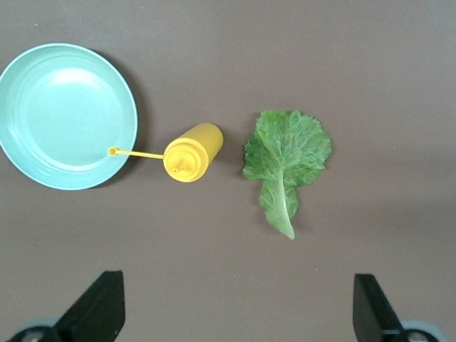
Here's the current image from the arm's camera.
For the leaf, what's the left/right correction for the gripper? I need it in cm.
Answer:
4.0 centimeters to the right to line up with the leaf.
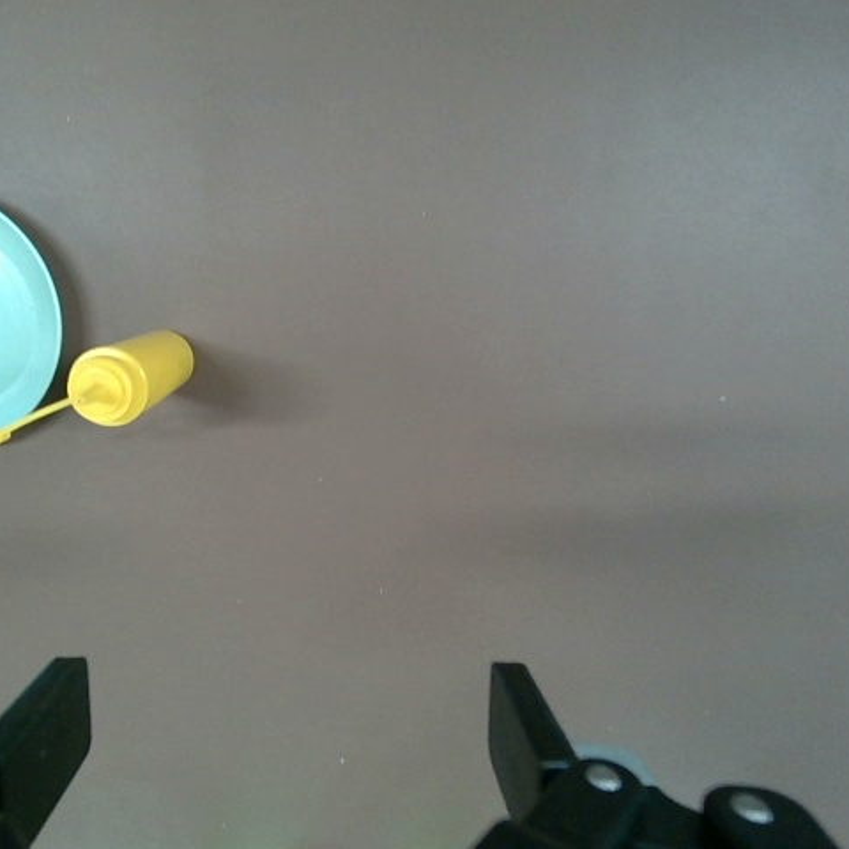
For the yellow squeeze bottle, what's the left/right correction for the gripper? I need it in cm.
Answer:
11.4 centimeters to the left to line up with the yellow squeeze bottle.
